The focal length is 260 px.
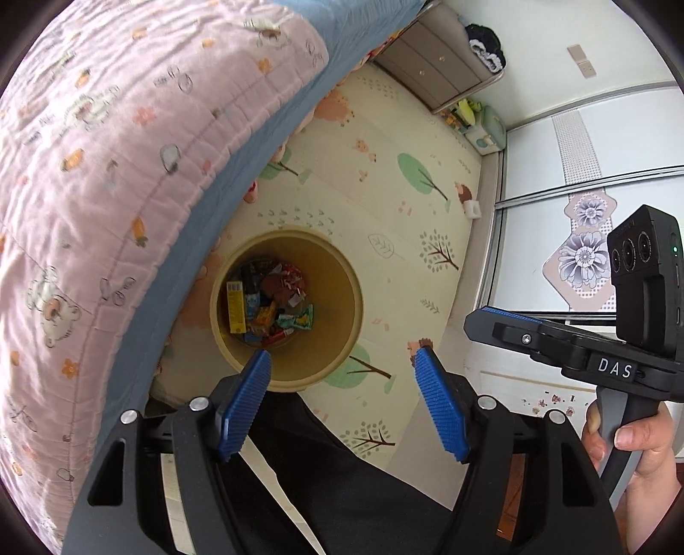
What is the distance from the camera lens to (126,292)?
0.153m

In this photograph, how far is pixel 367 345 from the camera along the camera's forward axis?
0.832 m

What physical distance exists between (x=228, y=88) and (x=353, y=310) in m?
0.430

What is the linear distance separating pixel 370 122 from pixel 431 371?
101.6 centimetres

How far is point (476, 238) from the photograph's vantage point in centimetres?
108.3

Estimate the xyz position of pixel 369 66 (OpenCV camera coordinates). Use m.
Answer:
(0.120, -0.998, 0.887)

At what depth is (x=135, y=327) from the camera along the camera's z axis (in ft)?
0.662

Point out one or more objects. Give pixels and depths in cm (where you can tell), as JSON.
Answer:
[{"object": "dresser", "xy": [440, 72], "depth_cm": 80.4}, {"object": "pink quilt", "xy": [107, 170]}, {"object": "yellow bin", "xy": [342, 342], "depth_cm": 51.4}, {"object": "patterned mat", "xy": [385, 179], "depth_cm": 88.6}]

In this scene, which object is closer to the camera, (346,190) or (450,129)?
(346,190)

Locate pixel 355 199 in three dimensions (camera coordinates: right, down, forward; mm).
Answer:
(40, -281, 824)

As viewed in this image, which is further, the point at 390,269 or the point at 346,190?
the point at 390,269

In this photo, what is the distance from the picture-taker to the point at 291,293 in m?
0.658

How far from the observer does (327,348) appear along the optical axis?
0.542 metres

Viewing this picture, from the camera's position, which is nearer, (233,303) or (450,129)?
(233,303)

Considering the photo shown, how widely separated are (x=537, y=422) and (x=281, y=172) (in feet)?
2.594

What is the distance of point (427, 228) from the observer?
0.976 meters

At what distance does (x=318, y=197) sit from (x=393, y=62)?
80.9 cm

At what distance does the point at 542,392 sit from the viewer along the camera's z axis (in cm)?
73.0
